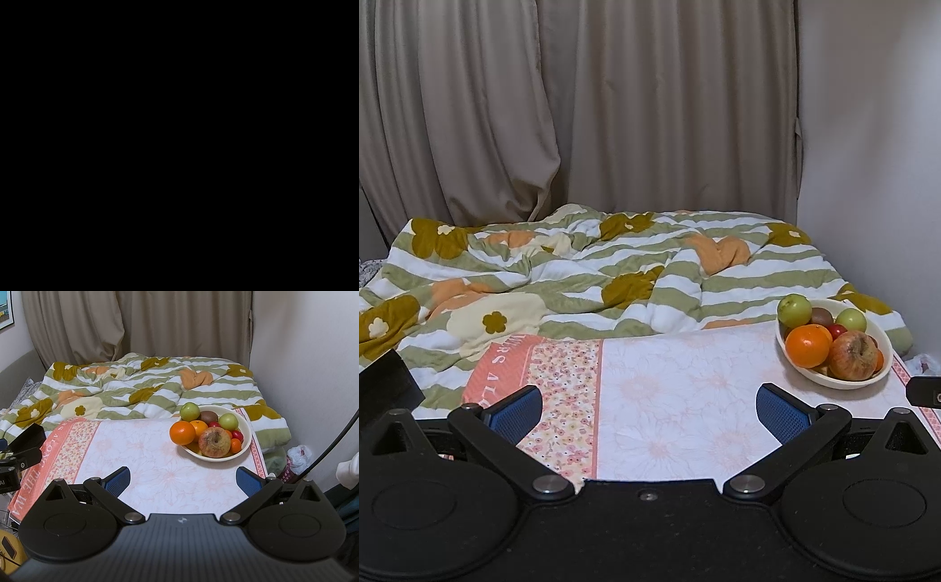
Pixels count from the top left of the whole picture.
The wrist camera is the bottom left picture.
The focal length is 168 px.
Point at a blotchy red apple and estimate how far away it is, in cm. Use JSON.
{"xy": [214, 442], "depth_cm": 34.8}
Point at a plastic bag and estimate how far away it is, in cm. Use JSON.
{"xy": [299, 455], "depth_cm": 67.4}
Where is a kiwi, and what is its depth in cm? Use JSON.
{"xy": [208, 416], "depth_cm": 44.2}
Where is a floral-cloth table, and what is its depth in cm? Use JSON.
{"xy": [157, 460], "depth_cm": 39.7}
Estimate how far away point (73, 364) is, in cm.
132.2
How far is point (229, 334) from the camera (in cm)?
129.5
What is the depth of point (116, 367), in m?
1.201
